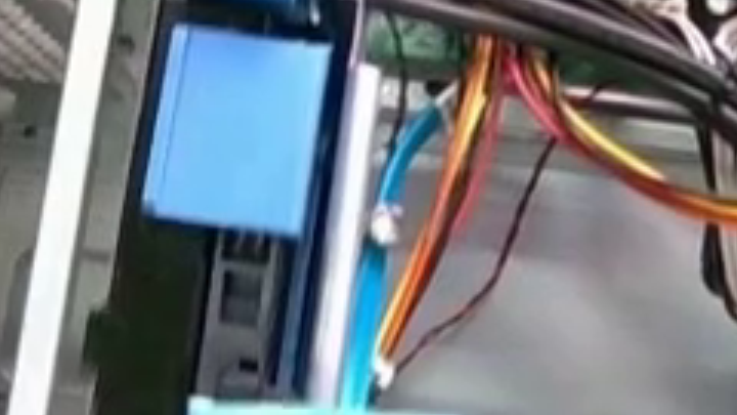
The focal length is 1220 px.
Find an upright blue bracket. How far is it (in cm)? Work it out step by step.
Location: (237, 41)
Edges: (222, 229), (249, 35)
Apparent size = √((249 − 222)² + (229 − 35)²) = 196 px
Physical size ≈ 2.7 cm
Distance = focal length × physical size / apparent size = 1220 × 2.7 / 196 = 16.8 cm
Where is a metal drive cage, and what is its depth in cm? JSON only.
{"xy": [35, 330], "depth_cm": 16.2}
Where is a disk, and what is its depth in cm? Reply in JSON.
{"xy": [228, 127], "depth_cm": 16.5}
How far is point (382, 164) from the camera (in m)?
0.268
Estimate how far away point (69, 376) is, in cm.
16.6
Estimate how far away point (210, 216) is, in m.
0.163
